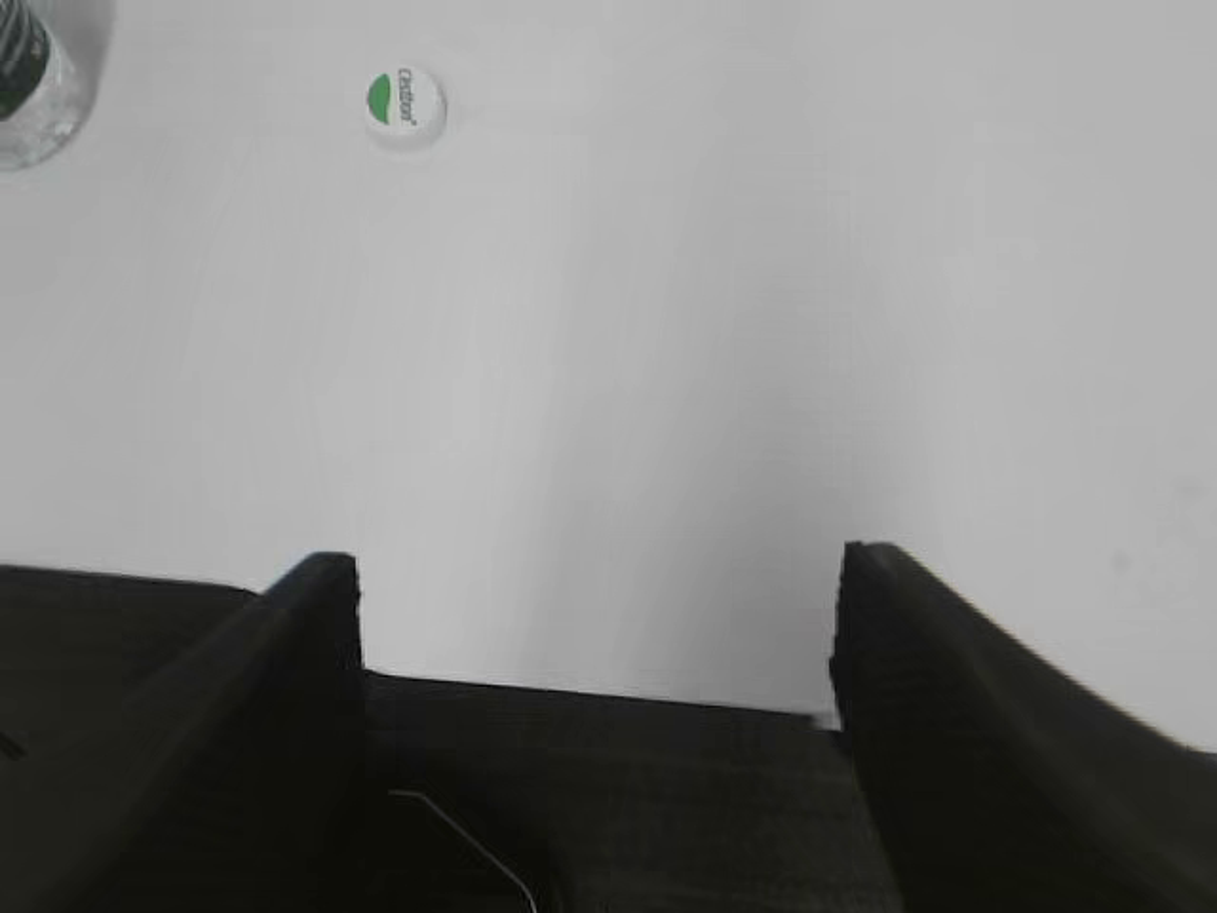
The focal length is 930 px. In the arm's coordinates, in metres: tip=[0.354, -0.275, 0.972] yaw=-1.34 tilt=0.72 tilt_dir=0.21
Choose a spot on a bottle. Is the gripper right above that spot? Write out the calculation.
Bottle: at (44, 99)
Spot straight below the gripper: (583, 672)
Offset right in the picture ≈ -0.195 m
Offset up in the picture ≈ 0.202 m
Picture right, in the arm's axes = (cos(yaw), sin(yaw)) = (cos(-1.34), sin(-1.34)) = (0.229, -0.973)
Picture up, in the arm's axes = (-sin(yaw), cos(yaw)) = (0.973, 0.229)
Move = offset right * picture right + offset up * picture up = -0.195 * (0.229, -0.973) + 0.202 * (0.973, 0.229) = (0.152, 0.236) m
Target = tip + move = (0.354, -0.275) + (0.152, 0.236) = (0.506, -0.039) m
Length of the move = sqrt(0.152^2 + 0.236^2) = 0.281 m
Lined up (within 0.02 m)? 0.281 >= 0.02, so no
